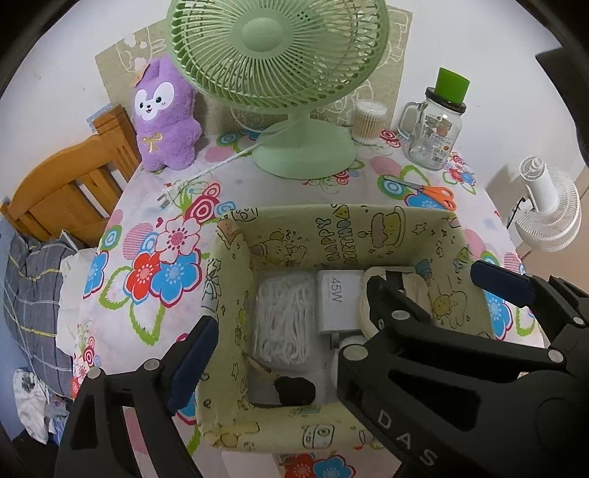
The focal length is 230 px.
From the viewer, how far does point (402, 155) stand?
0.35m

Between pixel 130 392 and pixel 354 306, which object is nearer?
pixel 130 392

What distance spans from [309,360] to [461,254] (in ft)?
0.51

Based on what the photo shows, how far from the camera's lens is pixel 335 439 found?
0.09 meters

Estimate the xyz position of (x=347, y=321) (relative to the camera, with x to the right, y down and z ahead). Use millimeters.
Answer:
(42, 54, 181)

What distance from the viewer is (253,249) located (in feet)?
0.64

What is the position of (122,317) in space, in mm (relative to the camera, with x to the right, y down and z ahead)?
(-219, 75, 213)

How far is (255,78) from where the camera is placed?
6.33 inches

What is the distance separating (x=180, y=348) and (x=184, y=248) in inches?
8.24

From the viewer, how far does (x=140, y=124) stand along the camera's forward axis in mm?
265

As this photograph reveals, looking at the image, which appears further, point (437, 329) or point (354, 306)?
point (354, 306)

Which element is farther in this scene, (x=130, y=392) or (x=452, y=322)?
(x=452, y=322)

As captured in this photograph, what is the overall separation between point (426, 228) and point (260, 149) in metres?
0.28

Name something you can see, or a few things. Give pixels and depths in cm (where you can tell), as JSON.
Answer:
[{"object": "bin", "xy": [332, 235], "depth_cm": 17.6}, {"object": "wooden chair", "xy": [67, 184]}]

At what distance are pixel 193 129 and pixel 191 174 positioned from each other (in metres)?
0.08

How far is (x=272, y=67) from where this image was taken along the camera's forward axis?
0.485 feet

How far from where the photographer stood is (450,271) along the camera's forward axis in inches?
6.24

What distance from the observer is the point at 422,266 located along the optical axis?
0.20 metres
